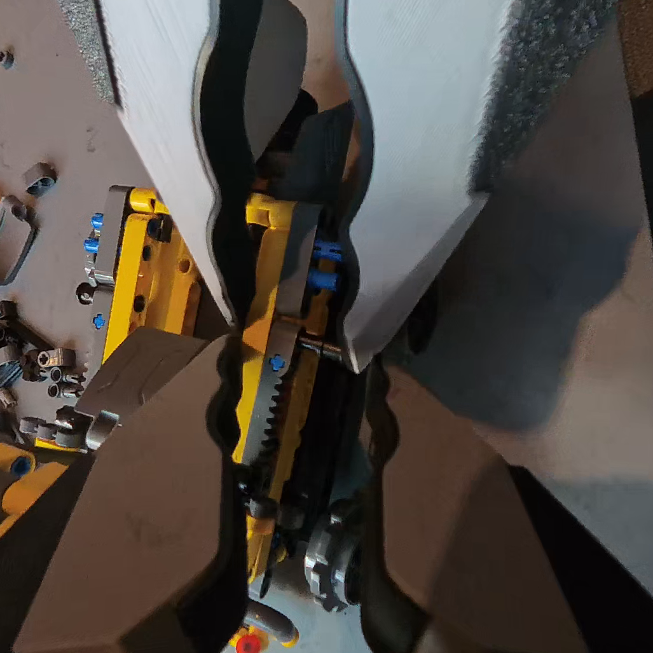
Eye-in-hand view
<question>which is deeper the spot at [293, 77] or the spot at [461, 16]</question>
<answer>It would be the spot at [293, 77].</answer>
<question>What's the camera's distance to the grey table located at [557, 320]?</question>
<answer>That's 0.167 m.</answer>
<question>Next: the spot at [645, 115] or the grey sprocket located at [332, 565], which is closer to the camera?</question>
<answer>The grey sprocket located at [332, 565] is closer.</answer>
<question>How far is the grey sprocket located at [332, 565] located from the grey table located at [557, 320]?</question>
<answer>Around 0.104 m.</answer>
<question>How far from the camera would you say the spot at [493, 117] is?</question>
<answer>Maybe 0.086 m.</answer>
